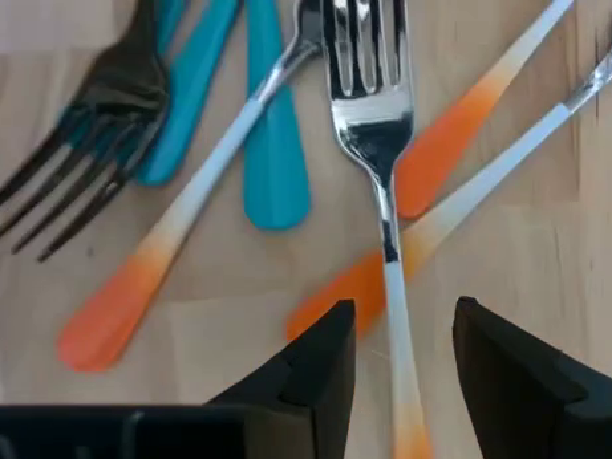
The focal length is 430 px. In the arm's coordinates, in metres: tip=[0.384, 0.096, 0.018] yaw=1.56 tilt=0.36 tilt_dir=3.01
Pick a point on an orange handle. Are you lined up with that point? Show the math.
Orange handle: pixel (365, 287)
Spot straight below the gripper: (401, 302)
Gap right in the image ≈ -0.011 m
Gap up in the image ≈ 0.004 m
Image right, in the arm's axes = (cos(yaw), sin(yaw)) = (cos(1.56), sin(1.56)) = (0.011, 1.000)
Image up, in the arm's axes = (-sin(yaw), cos(yaw)) = (-1.000, 0.011)
Move = gap right × image right + gap up × image up = -0.011 × (0.011, 1.000) + 0.004 × (-1.000, 0.011) = (-0.004, -0.011) m
Goal = tip + move = (0.384, 0.096) + (-0.004, -0.011) = (0.380, 0.085) m
Distance to move = √((-0.004)² + (-0.011)²) = 0.012 m
Lined up (within 0.02 m)? 0.012 < 0.02, so yes
